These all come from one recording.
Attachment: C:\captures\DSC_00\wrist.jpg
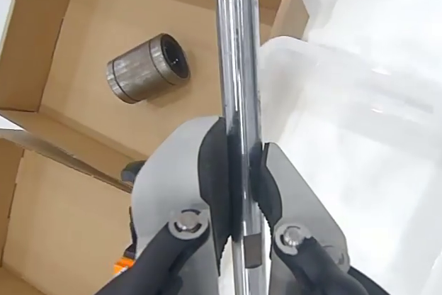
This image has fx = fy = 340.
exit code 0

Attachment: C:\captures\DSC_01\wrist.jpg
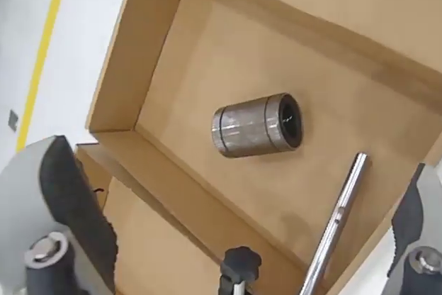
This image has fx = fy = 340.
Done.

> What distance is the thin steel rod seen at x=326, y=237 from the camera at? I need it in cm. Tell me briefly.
The distance from the camera to the thin steel rod seen at x=326, y=237 is 27.7 centimeters.
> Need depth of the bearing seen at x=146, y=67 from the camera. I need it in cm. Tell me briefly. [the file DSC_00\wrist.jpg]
The camera sees the bearing seen at x=146, y=67 at a depth of 32.8 centimeters.
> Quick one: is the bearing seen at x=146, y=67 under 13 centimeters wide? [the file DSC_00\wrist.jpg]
yes
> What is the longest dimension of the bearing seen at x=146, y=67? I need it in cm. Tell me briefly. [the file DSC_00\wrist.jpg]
Measured along its longest side, the bearing seen at x=146, y=67 is about 8.5 centimeters.
